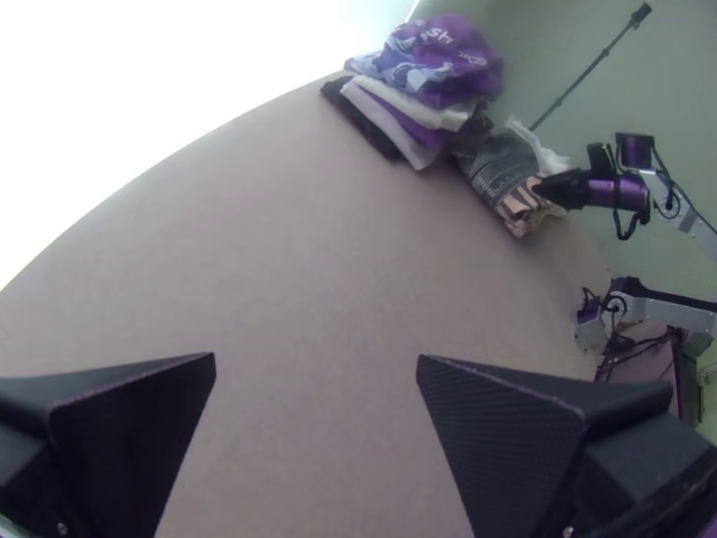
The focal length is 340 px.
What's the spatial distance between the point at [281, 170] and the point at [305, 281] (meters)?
Between the point at [281, 170] and the point at [305, 281], the distance is 0.158m.
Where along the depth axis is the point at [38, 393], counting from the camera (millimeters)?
The point at [38, 393] appears at a camera distance of 37mm.
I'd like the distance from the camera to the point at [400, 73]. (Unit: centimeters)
Looking through the camera, the point at [400, 73] is about 42.9cm away.
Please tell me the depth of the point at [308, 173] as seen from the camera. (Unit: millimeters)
The range from the camera to the point at [308, 173] is 445mm.
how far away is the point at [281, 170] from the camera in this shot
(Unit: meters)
The range from the camera to the point at [281, 170] is 0.432m.
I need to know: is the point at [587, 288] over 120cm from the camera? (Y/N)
N.
